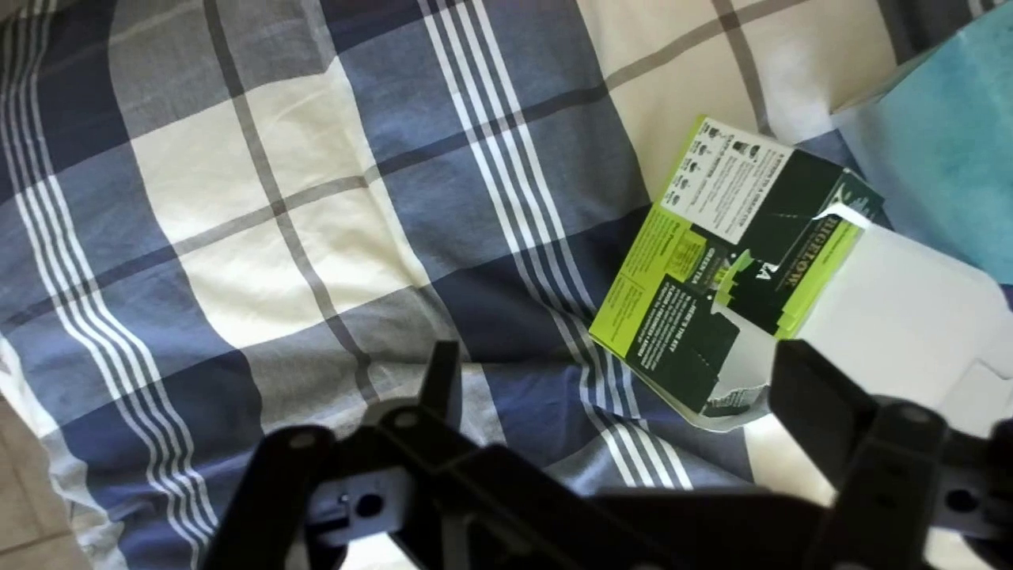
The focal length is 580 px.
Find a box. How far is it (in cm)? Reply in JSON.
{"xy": [747, 236], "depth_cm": 26.7}
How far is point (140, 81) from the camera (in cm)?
38.9
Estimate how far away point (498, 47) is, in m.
0.357
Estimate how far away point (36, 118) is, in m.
0.401
